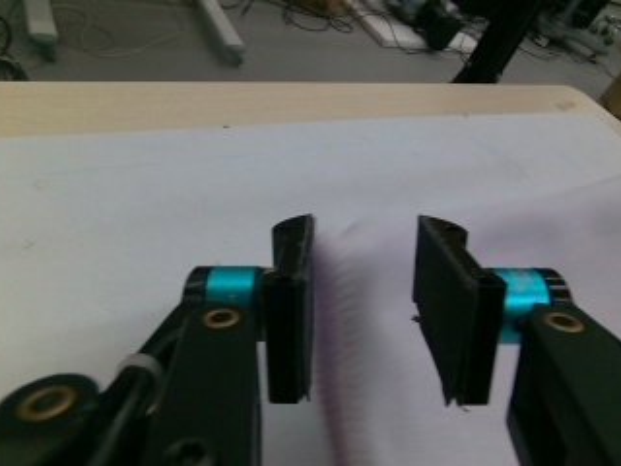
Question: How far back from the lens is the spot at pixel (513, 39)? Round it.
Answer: 1.12 m

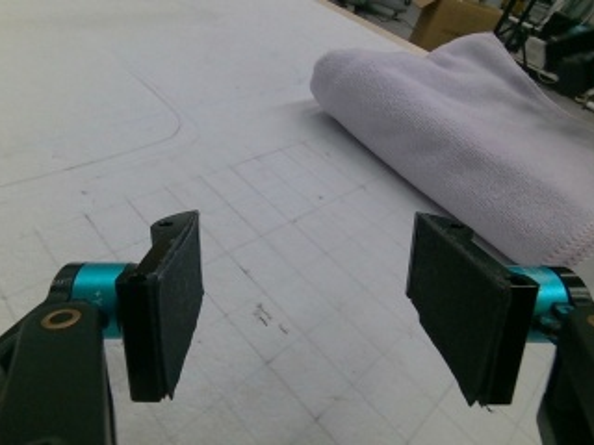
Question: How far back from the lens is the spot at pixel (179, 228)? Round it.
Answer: 0.09 m

